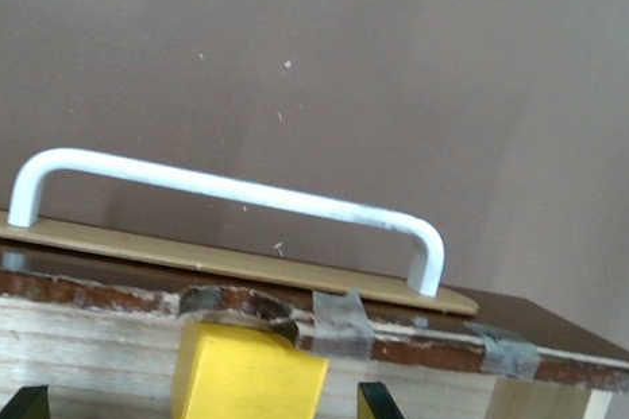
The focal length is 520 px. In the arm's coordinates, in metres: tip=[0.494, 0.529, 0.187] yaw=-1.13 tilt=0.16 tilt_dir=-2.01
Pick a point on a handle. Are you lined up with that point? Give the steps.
Handle: at (230, 189)
Where the gripper would land: (201, 360)
Offset right in the image ≈ 0.013 m
Offset up in the image ≈ 0.057 m
Image right, in the arm's axes = (cos(yaw), sin(yaw)) = (cos(-1.13), sin(-1.13)) = (0.427, -0.904)
Image up, in the arm's axes = (-sin(yaw), cos(yaw)) = (0.904, 0.427)
Move = offset right × image right + offset up × image up = 0.013 × (0.427, -0.904) + 0.057 × (0.904, 0.427) = (0.057, 0.013) m
Goal = tip + move = (0.494, 0.529) + (0.057, 0.013) = (0.551, 0.542) m
Length of the move = √(0.057² + 0.013²) = 0.058 m
Lined up (within 0.02 m)? 0.058 ≥ 0.02, so no
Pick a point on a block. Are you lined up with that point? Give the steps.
Block: at (249, 395)
Where the gripper would land: (201, 360)
Offset right in the image ≈ 0.017 m
Offset up in the image ≈ -0.015 m
Image right, in the arm's axes = (cos(yaw), sin(yaw)) = (cos(-1.13), sin(-1.13)) = (0.427, -0.904)
Image up, in the arm's axes = (-sin(yaw), cos(yaw)) = (0.904, 0.427)
Move = offset right × image right + offset up × image up = 0.017 × (0.427, -0.904) + (-0.015) × (0.904, 0.427) = (-0.006, -0.022) m
Goal = tip + move = (0.494, 0.529) + (-0.006, -0.022) = (0.488, 0.507) m
Length of the move = √((-0.006)² + (-0.022)²) = 0.023 m
Lined up (within 0.02 m)? 0.023 ≥ 0.02, so no
